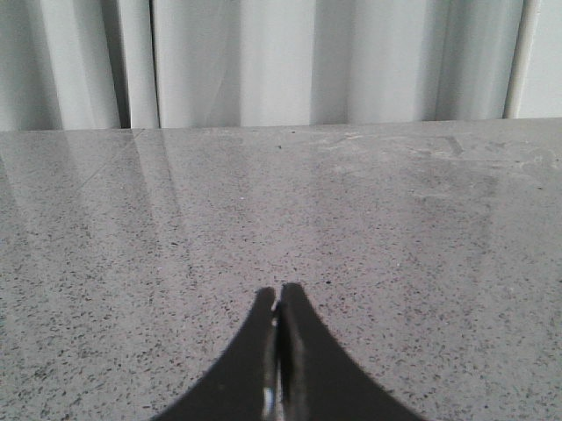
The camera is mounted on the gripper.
- the surface at (240, 382) camera depth: 71 mm
- distant one of the surface at (327, 293), the surface at (396, 247): the surface at (396, 247)
- depth order the surface at (355, 380) vs the surface at (194, 228) - farther: the surface at (194, 228)
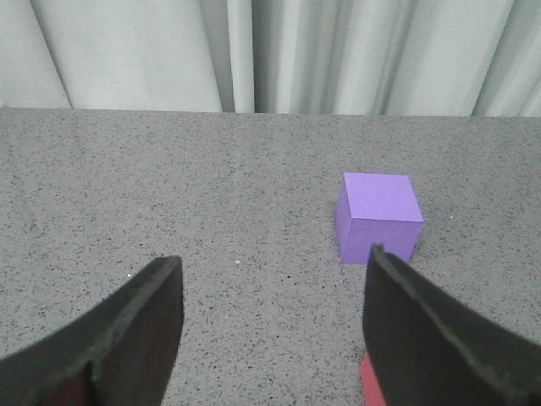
- the surface at (326, 10) camera depth: 528 mm
- distant one of the surface at (162, 97), the surface at (71, 251): the surface at (162, 97)
- depth order the surface at (515, 340) vs the surface at (498, 312) - farther: the surface at (498, 312)
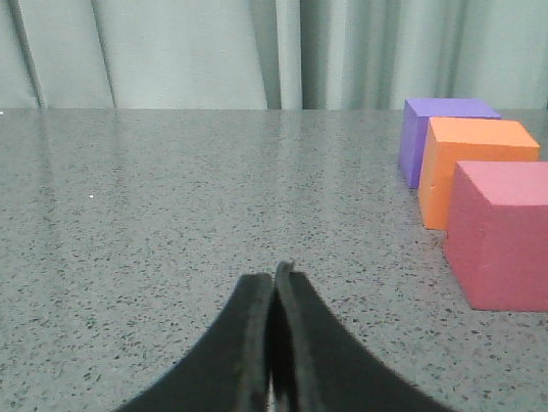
- the surface at (312, 246) camera depth: 316 mm
- distant one of the surface at (445, 128), the surface at (459, 83): the surface at (459, 83)
- depth order the surface at (398, 144) vs the surface at (515, 392) - farther: the surface at (398, 144)
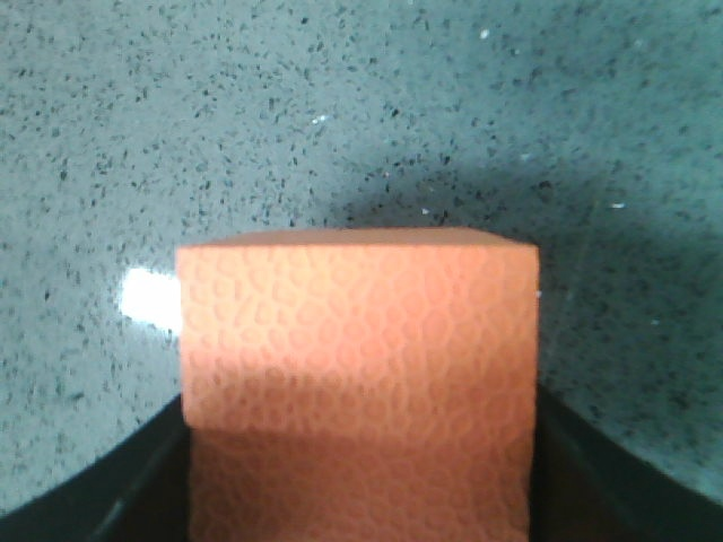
- the surface at (390, 331) camera depth: 92 mm
- depth order the surface at (99, 105) vs the surface at (402, 484) - farther: the surface at (99, 105)
